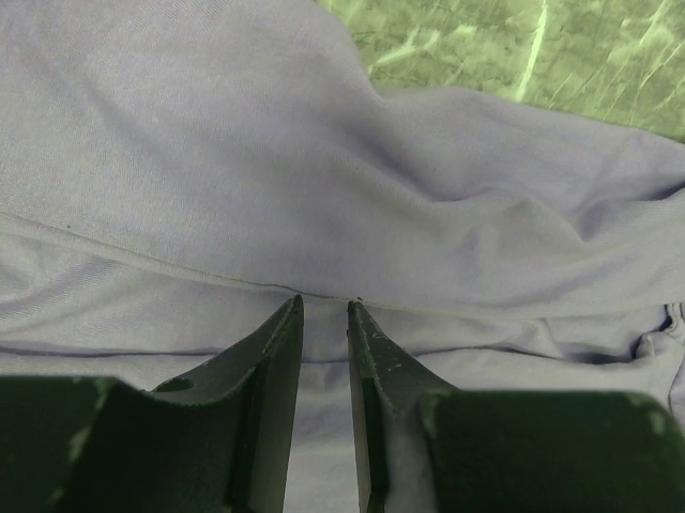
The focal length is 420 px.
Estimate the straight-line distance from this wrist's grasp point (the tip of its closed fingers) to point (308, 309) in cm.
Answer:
2.3

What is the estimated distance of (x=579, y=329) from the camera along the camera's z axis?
212 mm

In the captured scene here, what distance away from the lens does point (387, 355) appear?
0.096 m

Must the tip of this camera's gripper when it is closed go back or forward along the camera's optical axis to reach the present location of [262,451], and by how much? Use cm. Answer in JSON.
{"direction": "back", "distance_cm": 6.4}

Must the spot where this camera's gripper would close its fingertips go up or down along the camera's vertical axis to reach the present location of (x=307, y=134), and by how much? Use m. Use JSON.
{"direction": "up", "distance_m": 0.062}

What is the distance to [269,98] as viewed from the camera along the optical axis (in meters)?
0.144

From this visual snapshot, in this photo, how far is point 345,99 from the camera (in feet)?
0.479

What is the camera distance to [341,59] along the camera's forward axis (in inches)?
5.43

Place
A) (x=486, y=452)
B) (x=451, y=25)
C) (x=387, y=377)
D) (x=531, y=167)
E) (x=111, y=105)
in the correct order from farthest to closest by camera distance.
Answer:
1. (x=531, y=167)
2. (x=451, y=25)
3. (x=111, y=105)
4. (x=387, y=377)
5. (x=486, y=452)

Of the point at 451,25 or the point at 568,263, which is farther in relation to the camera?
the point at 568,263

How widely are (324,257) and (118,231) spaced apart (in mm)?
74

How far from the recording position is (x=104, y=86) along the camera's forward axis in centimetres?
13.0

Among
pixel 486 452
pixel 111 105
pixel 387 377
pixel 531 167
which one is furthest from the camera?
pixel 531 167

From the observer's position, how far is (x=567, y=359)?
0.219 metres

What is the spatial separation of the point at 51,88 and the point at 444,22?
5.33 inches

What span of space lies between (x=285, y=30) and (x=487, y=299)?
0.443 feet

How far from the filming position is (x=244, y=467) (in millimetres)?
70

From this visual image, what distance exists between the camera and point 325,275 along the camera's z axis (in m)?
0.167

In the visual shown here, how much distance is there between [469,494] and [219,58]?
0.143 metres

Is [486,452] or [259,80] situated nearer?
[486,452]

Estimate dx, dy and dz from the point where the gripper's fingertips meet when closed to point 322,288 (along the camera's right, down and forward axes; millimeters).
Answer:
(-1, -6, 19)

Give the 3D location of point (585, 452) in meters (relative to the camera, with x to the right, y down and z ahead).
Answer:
(0.018, 0.014, 0.031)

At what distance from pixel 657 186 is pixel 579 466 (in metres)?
0.221

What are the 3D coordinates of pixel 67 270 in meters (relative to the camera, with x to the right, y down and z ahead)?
(-0.094, 0.004, 0.142)

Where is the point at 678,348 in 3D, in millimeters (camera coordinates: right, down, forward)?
(189, 50, 233)

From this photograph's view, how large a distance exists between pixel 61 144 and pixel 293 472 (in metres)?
0.163

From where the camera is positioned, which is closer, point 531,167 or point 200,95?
point 200,95
